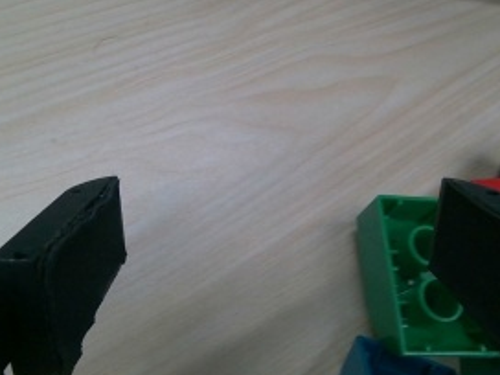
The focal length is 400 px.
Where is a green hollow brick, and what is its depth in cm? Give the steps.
Position in the image: (421, 324)
Endpoints: (377, 197), (442, 355)
Size in the image = sqrt((442 - 377)^2 + (355 - 197)^2) = 171 px
Physical size ≈ 4.8 cm
Distance = focal length * physical size / size in the image = 400 * 4.8 / 171 = 11.2 cm
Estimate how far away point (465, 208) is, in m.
0.081
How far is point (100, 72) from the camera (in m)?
0.169
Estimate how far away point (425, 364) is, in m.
0.118
